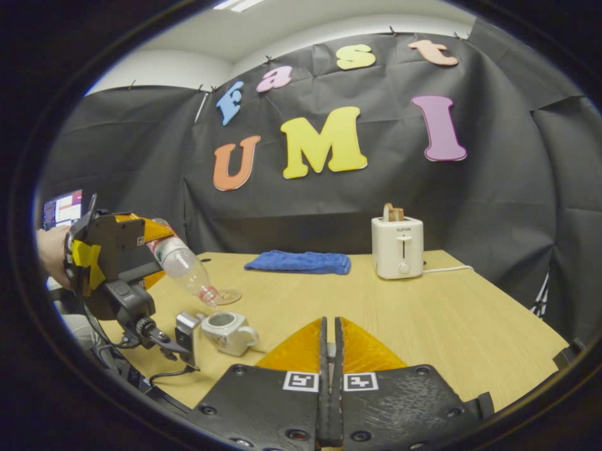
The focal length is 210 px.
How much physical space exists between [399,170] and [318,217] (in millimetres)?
360

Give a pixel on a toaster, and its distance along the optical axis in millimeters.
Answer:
(397, 247), 439 millimeters

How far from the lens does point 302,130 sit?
30.98 inches

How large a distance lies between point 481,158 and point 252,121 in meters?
1.091

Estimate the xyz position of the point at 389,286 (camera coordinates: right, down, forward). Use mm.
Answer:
(207, 168, 423)

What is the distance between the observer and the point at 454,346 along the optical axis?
0.161 metres

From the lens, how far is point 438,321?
237mm

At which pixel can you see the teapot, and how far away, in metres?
[231, 331], 0.215 metres

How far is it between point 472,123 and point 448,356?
76.7 cm

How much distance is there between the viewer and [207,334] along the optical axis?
8.56 inches

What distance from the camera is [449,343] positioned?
0.562 feet

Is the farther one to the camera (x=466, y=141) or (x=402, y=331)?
(x=466, y=141)

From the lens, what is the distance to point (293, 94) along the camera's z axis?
2.636 ft

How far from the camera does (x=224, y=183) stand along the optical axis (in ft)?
3.285

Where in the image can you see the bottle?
[185, 269]

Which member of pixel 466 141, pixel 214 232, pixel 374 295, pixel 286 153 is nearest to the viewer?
pixel 374 295

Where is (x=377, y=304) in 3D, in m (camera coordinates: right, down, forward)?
(0.148, 0.181, 0.347)

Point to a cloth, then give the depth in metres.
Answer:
(299, 262), 0.659 metres

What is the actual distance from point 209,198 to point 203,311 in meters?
0.815

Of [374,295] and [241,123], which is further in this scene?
[241,123]

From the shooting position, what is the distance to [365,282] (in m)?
0.471
